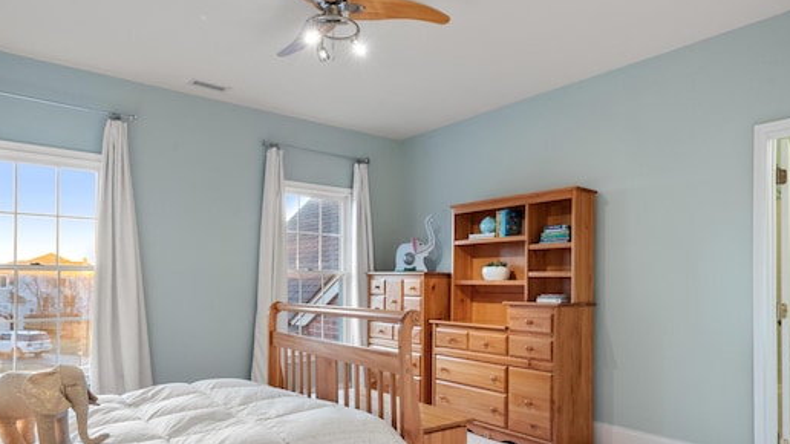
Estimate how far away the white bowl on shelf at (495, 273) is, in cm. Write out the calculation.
Endpoints: (481, 273), (510, 273)
Real size ≈ 23.6 cm
Size in pixels = 510 − 481 = 29 px
Focal length ≈ 530 px
Depth = focal length × real size ÷ size in pixels = 530 × 23.6 ÷ 29 = 431.3 cm
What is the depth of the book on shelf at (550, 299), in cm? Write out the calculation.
Endpoints: (535, 298), (569, 299)
Real size ≈ 24.4 cm
Size in pixels = √((569 − 535)² + (299 − 298)²) = 34 px
Depth = focal length × real size ÷ size in pixels = 530 × 24.4 ÷ 34 = 380.4 cm
